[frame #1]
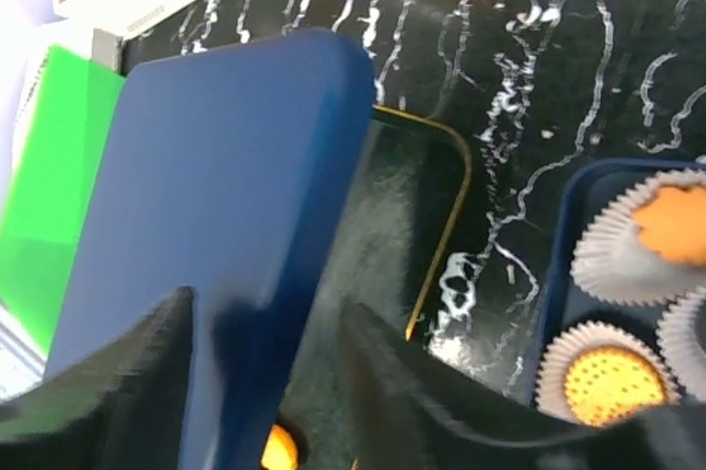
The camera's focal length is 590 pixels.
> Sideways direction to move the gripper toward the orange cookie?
Right.
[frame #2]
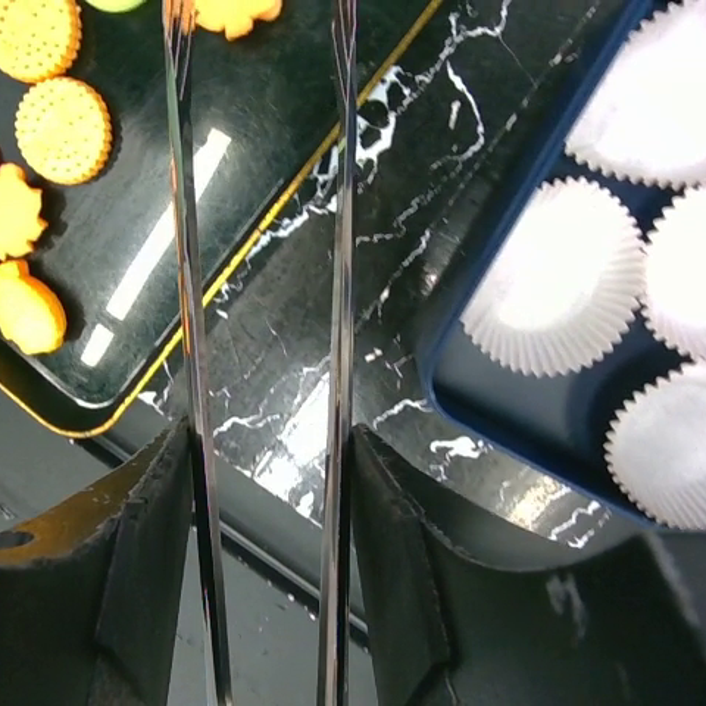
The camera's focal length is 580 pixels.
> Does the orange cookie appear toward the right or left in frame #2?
Left.
